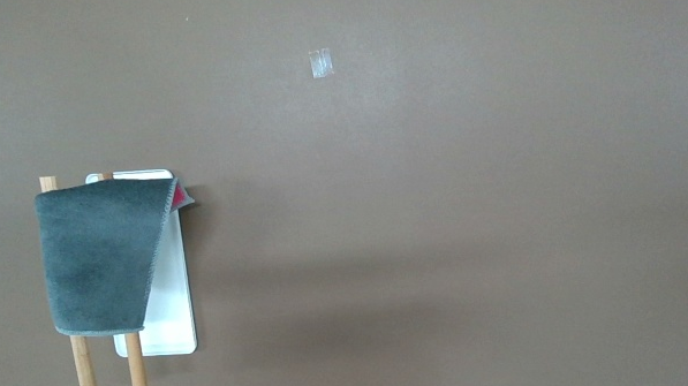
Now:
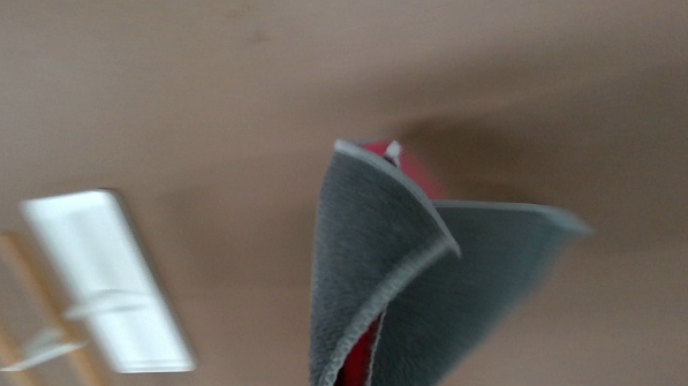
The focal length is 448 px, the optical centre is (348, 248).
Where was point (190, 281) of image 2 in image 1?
[216, 259]
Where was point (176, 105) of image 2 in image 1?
[250, 108]
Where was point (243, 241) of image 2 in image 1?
[276, 223]
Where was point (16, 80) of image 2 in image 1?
[116, 72]
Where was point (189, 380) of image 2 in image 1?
[182, 367]
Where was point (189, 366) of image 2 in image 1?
[189, 349]
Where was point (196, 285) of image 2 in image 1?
[221, 262]
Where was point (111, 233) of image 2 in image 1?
hidden
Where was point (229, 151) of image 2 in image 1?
[283, 147]
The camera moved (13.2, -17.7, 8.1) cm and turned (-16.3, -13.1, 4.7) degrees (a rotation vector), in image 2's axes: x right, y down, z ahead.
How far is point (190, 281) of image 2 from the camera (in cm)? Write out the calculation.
Same point in image 1: (216, 259)
Lens distortion: small
With the camera's turn undone = (216, 259) rotated by (16.3, 13.1, -4.7) degrees = (316, 137)
Disparity in y = 137 - 281 = -144 px
Pixels from centre = 137 - 248 = -111 px
Depth = (focal length × move down - pixels from centre × move ahead) / disparity = (448 × (-17.7) - (-111) × 8.1) / (-144) = (-7929.6 - (-899.1)) / (-144) = -7030.5 / (-144) = 48.8 cm
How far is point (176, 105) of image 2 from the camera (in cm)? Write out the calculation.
Same point in image 1: (250, 108)
Lens distortion: small
With the camera's turn undone = (250, 108) rotated by (16.3, 13.1, -4.7) degrees = (330, -38)
Disparity in x = 330 - 176 = 154 px
Pixels from centre = 330 - 348 = -18 px
Depth = (focal length × move right - pixels from centre × move ahead) / disparity = (448 × 13.2 - (-18) × 8.1) / 154 = (5913.6 - (-145.8)) / 154 = 6059.4 / 154 = 39.3 cm
